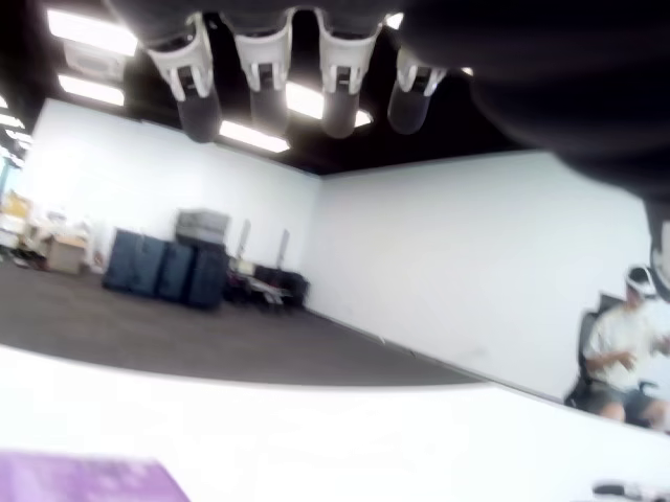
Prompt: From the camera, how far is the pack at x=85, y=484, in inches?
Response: 5

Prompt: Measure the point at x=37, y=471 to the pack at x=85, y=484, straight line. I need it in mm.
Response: 21

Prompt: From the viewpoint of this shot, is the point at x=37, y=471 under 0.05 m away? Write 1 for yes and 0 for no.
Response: 0

